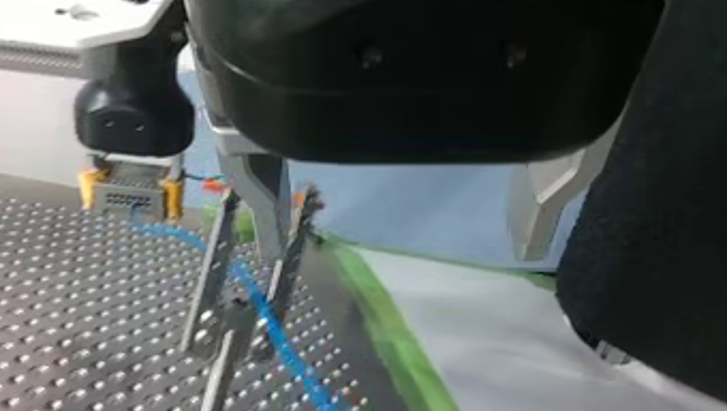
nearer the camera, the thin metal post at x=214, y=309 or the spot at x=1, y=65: The thin metal post at x=214, y=309
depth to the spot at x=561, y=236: 93.5 cm
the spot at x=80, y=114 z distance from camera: 39.2 cm
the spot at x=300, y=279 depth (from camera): 57.8 cm
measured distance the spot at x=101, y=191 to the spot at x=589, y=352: 51.2 cm
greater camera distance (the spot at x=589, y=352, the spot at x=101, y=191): The spot at x=589, y=352
